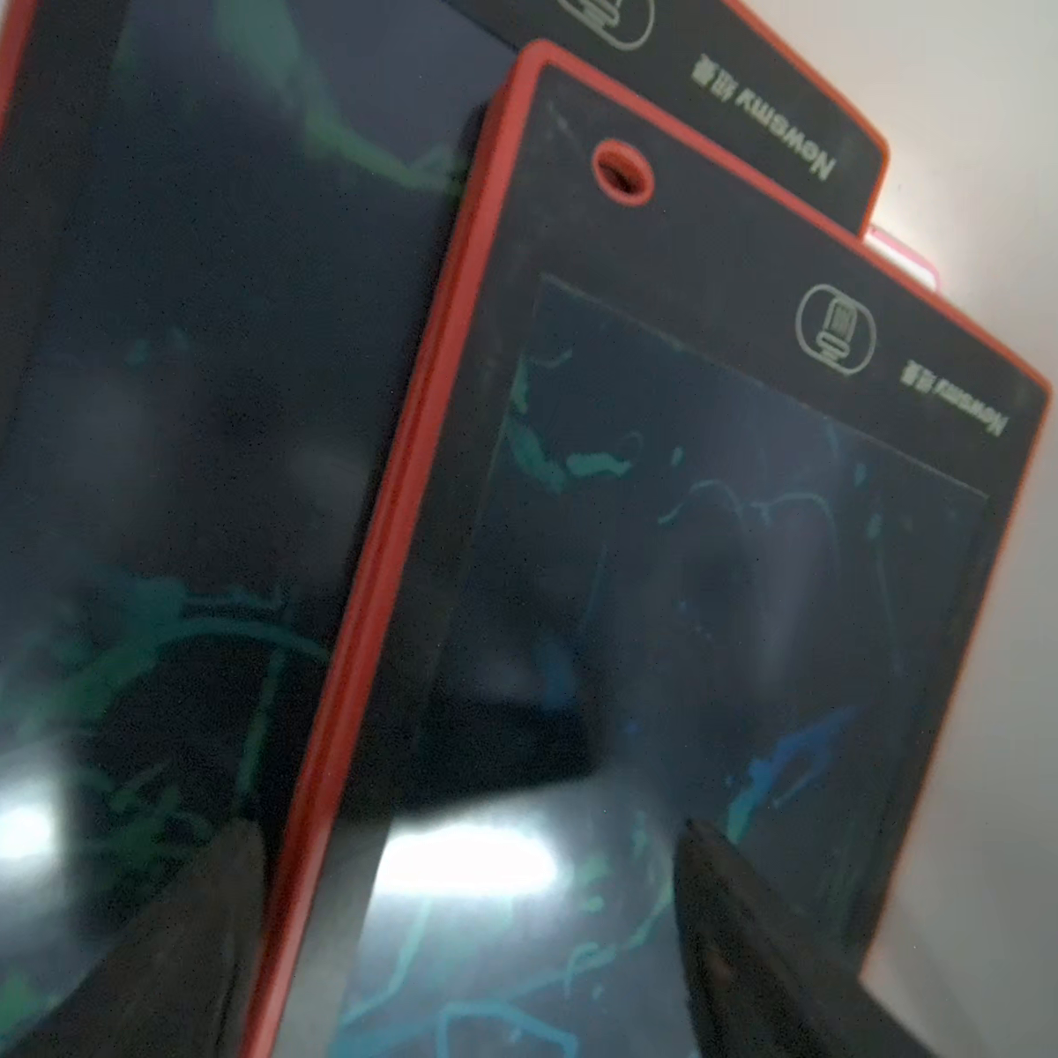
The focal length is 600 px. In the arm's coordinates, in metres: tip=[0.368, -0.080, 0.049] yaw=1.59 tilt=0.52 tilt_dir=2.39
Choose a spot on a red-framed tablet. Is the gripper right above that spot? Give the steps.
Red-framed tablet: at (713, 450)
Where the gripper would land: (444, 841)
Error right in the image: about 0.052 m
Error up in the image: about 0.061 m
Image right, in the arm's axes = (cos(yaw), sin(yaw)) = (cos(1.59), sin(1.59)) = (-0.019, 1.000)
Image up, in the arm's axes = (-sin(yaw), cos(yaw)) = (-1.000, -0.019)
Move = error right * image right + error up * image up = 0.052 * (-0.019, 1.000) + 0.061 * (-1.000, -0.019) = (-0.062, 0.051) m
New position = tip + move = (0.368, -0.080) + (-0.062, 0.051) = (0.306, -0.029) m
Distance to move = sqrt((-0.062)^2 + 0.051^2) = 0.080 m
Lined up (within 0.02 m)? 0.080 >= 0.02, so no
